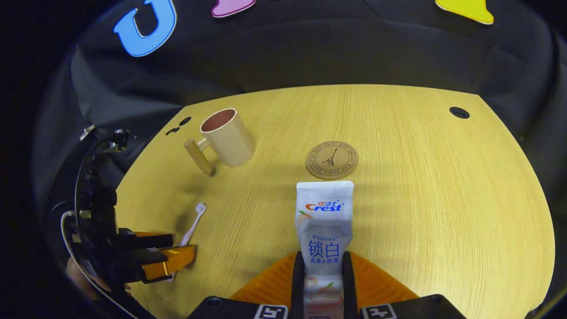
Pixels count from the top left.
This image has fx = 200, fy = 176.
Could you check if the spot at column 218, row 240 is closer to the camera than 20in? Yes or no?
yes
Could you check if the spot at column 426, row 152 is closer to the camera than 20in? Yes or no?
yes
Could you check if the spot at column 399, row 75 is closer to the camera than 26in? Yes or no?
yes
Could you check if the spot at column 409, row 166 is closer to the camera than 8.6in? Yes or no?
no
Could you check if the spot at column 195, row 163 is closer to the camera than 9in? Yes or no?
no
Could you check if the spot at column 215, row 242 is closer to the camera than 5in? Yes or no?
no
